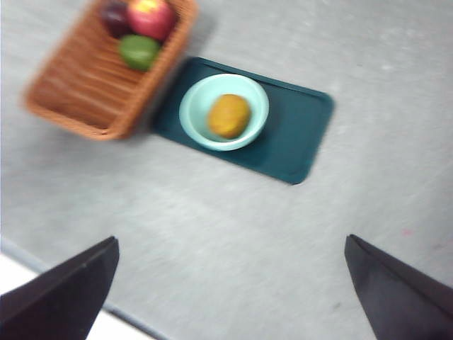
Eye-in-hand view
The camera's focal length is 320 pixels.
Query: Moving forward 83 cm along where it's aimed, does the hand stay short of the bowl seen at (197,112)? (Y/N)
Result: N
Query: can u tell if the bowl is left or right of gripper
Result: left
